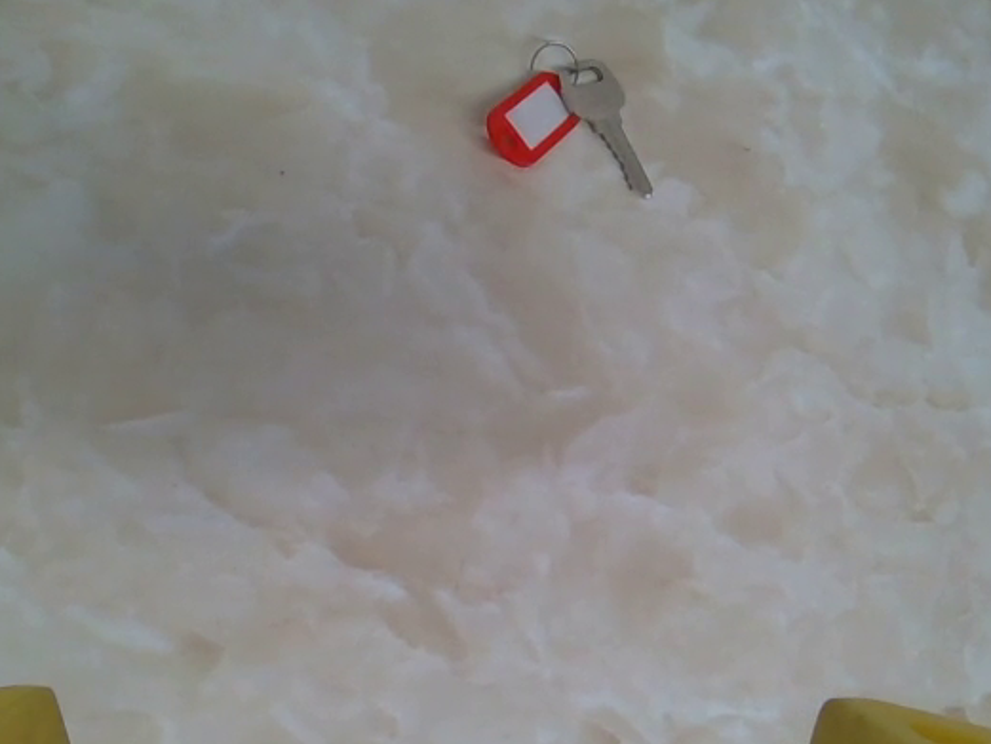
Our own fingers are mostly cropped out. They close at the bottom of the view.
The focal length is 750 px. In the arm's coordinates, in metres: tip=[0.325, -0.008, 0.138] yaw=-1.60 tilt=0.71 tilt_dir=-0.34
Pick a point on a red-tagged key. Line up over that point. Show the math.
Red-tagged key: at (527, 126)
Going straight down, the gripper lands at: (327, 667)
Offset right in the image ≈ 0.060 m
Offset up in the image ≈ 0.177 m
Image right, in the arm's axes = (cos(yaw), sin(yaw)) = (cos(-1.60), sin(-1.60)) = (-0.029, -1.000)
Image up, in the arm's axes = (-sin(yaw), cos(yaw)) = (1.000, -0.029)
Move = offset right × image right + offset up × image up = 0.060 × (-0.029, -1.000) + 0.177 × (1.000, -0.029) = (0.175, -0.065) m
New position = tip + move = (0.325, -0.008) + (0.175, -0.065) = (0.500, -0.073) m
Distance to move = √(0.175² + (-0.065)²) = 0.187 m
Lined up already (within 0.02 m)? 0.187 ≥ 0.02, so no
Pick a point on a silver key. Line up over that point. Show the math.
Silver key: at (594, 99)
Going straight down, the gripper lands at: (327, 667)
Offset right in the image ≈ 0.087 m
Offset up in the image ≈ 0.194 m
Image right, in the arm's axes = (cos(yaw), sin(yaw)) = (cos(-1.60), sin(-1.60)) = (-0.029, -1.000)
Image up, in the arm's axes = (-sin(yaw), cos(yaw)) = (1.000, -0.029)
Move = offset right × image right + offset up × image up = 0.087 × (-0.029, -1.000) + 0.194 × (1.000, -0.029) = (0.191, -0.093) m
New position = tip + move = (0.325, -0.008) + (0.191, -0.093) = (0.516, -0.101) m
Distance to move = √(0.191² + (-0.093)²) = 0.212 m
Lined up already (within 0.02 m)? 0.212 ≥ 0.02, so no
